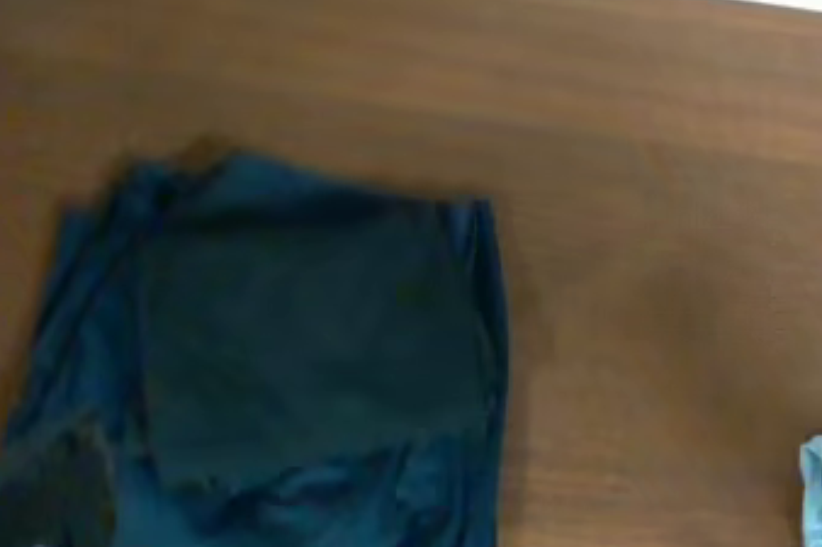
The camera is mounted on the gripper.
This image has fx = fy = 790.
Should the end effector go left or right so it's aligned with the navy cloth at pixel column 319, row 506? left
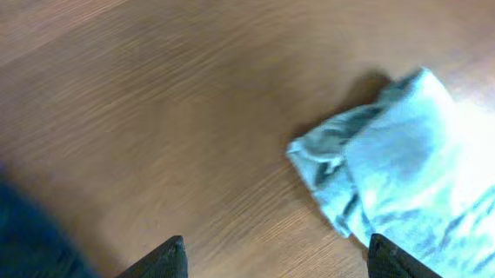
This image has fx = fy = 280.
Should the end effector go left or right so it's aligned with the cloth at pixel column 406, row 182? right
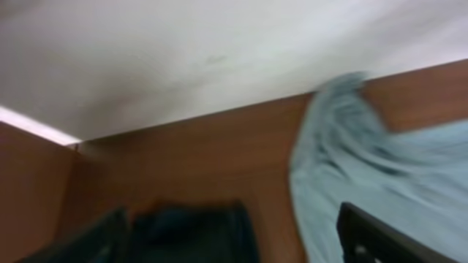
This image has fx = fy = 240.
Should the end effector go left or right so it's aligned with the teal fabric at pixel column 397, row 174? right
